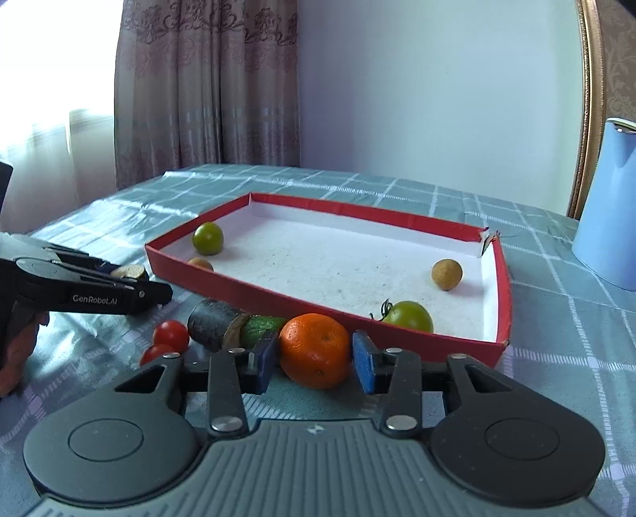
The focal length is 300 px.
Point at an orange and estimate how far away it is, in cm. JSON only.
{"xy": [314, 343], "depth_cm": 13.0}
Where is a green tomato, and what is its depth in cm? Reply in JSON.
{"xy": [208, 236], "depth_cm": 30.4}
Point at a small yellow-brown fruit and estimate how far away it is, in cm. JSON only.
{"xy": [447, 273], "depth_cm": 24.5}
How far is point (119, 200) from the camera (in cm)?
53.4
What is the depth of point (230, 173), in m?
0.676
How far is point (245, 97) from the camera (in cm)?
106.0
